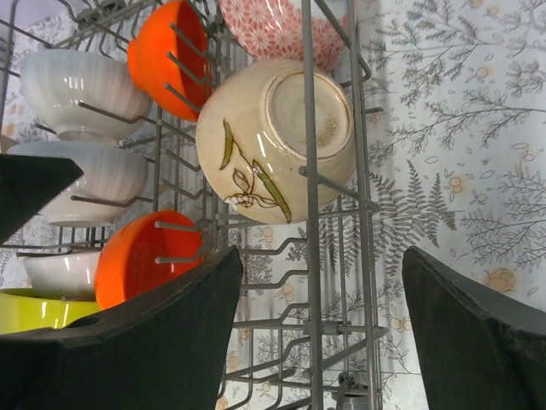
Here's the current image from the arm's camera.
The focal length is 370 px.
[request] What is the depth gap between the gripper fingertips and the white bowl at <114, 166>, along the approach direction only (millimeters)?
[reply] 162
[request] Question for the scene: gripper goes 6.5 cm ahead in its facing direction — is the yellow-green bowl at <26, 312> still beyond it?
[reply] no
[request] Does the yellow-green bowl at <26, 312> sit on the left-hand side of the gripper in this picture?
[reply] yes
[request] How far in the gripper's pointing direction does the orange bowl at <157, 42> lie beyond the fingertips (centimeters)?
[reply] 22.5
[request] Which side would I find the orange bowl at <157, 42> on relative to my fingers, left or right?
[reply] left
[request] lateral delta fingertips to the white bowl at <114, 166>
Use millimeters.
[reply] 189 left
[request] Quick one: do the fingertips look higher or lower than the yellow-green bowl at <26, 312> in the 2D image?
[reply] higher
